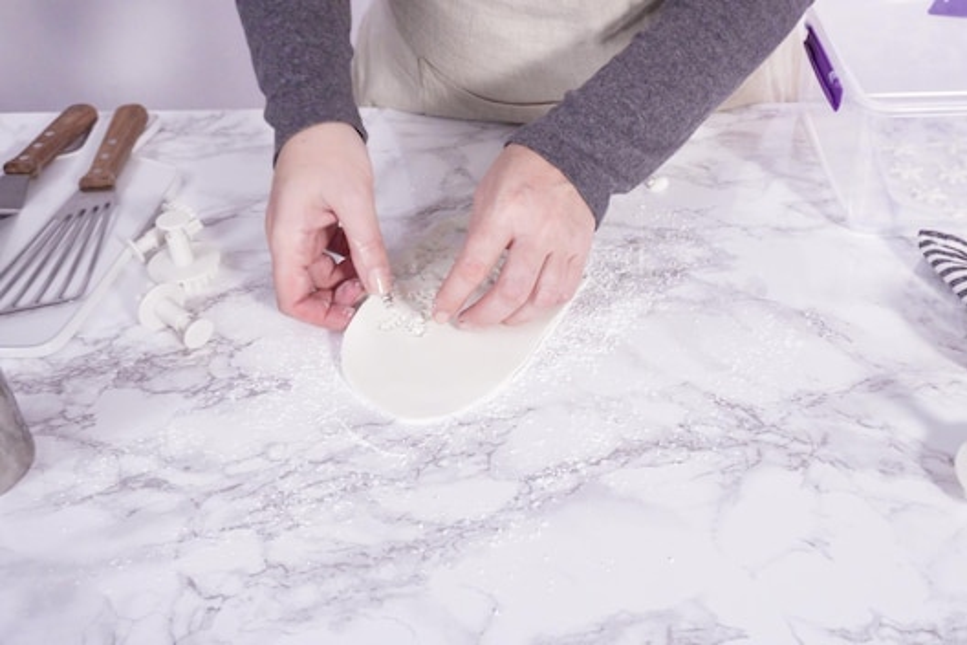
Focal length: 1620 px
Give your best guess for how wide the white fondant dough at (429,347) is. In millimeters, please.
Answer: 134
How far does the white fondant dough at (429,347) lie from the point of view of this shot in millimeters?
Answer: 1008
